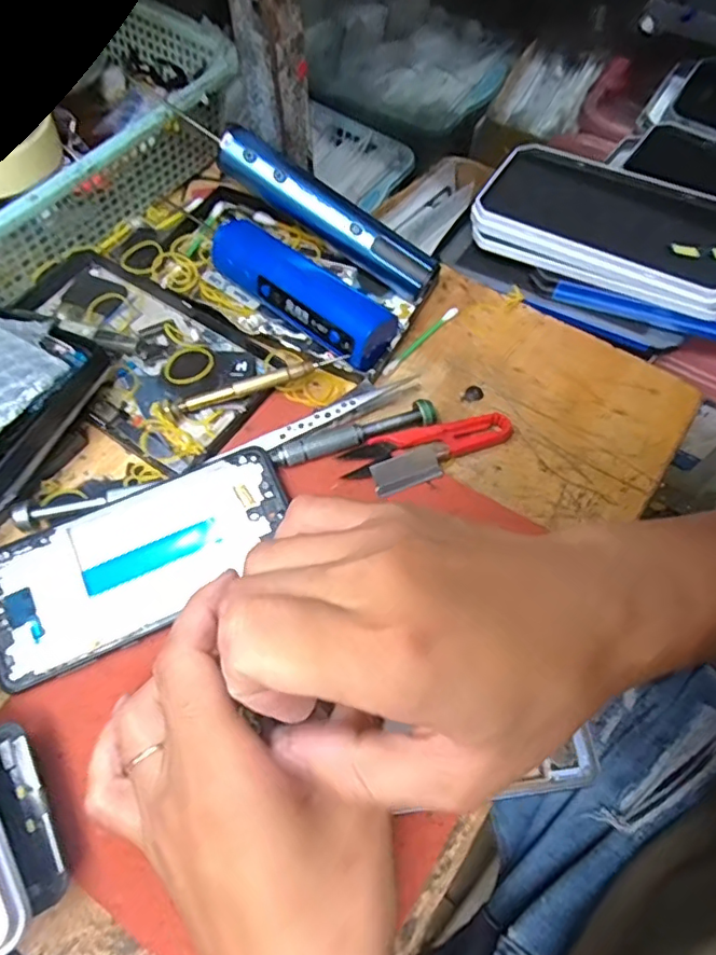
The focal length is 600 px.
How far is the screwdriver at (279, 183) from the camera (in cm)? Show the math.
Opposite edges: (157, 96), (428, 286)
True size across the view ≈ 21.2 cm
Size in pixels = sqrt((428 - 157)^2 + (286 - 96)^2) = 331 px
Depth = focal length * true size / size in pixels = 600 * 21.2 / 331 = 38.4 cm
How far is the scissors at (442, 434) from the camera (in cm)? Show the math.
Opposite edges: (339, 460), (510, 421)
True size across the view ≈ 10.1 cm
Size in pixels = sqrt((510 - 339)^2 + (460 - 421)^2) = 175 px
Depth = focal length * true size / size in pixels = 600 * 10.1 / 175 = 34.6 cm
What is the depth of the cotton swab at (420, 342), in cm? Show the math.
Opposite edges: (382, 376), (457, 308)
True size across the view ≈ 6.5 cm
Size in pixels = sqrt((457 - 382)^2 + (376 - 308)^2) = 101 px
Depth = focal length * true size / size in pixels = 600 * 6.5 / 101 = 38.6 cm
